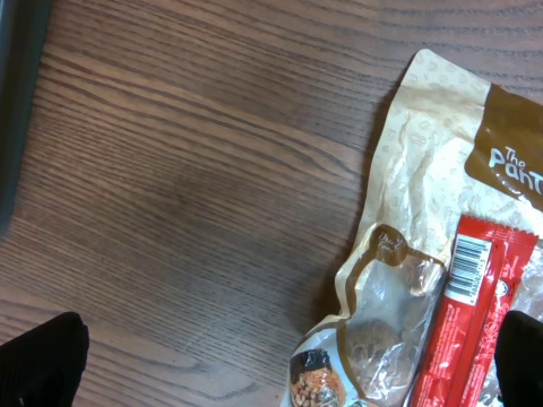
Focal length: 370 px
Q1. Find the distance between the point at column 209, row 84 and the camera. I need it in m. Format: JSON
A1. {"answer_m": 0.219}

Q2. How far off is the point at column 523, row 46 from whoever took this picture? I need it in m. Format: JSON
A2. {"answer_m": 0.194}

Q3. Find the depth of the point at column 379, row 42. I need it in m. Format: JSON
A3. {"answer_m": 0.203}

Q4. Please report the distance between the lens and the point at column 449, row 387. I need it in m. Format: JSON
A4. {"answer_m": 0.186}

